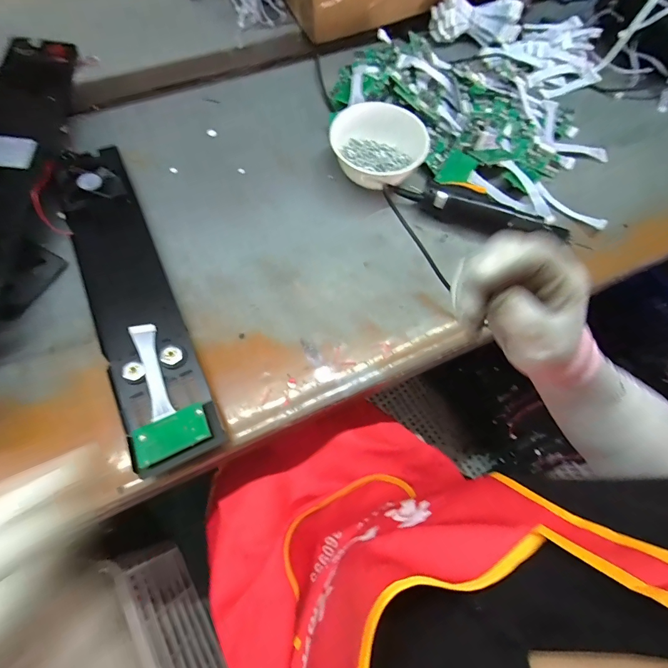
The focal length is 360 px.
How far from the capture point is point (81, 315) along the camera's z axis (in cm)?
46.9

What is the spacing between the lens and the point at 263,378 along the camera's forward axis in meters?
0.444

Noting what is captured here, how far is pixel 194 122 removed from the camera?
60.6 centimetres

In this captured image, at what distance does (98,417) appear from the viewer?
0.437 meters

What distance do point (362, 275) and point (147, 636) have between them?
835 millimetres

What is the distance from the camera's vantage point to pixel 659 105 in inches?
27.29

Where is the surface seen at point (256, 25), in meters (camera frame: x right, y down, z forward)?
(-0.155, -0.621, 0.722)

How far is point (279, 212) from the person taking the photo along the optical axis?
1.795 feet

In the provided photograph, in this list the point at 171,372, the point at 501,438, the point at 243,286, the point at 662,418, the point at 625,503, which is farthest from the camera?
the point at 501,438

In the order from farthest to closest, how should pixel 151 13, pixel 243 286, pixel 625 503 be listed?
pixel 151 13 > pixel 243 286 > pixel 625 503

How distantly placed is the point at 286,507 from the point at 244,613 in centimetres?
12.4

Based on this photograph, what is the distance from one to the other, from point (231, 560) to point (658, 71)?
1124 millimetres

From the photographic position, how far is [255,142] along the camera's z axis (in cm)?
59.6

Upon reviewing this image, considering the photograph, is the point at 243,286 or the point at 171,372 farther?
the point at 243,286

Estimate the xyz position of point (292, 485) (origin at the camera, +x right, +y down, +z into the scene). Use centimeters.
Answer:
(-5.9, 21.4, 51.0)

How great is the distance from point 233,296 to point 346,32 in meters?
0.574

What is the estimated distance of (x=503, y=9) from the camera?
68.0 cm

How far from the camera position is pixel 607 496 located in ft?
0.861

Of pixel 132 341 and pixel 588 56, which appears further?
pixel 588 56

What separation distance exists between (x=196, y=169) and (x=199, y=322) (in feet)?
0.911

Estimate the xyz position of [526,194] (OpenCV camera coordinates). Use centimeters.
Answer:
(29.5, -21.4, 55.1)

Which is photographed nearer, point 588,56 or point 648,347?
point 588,56

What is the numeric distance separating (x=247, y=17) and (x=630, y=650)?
0.995 m
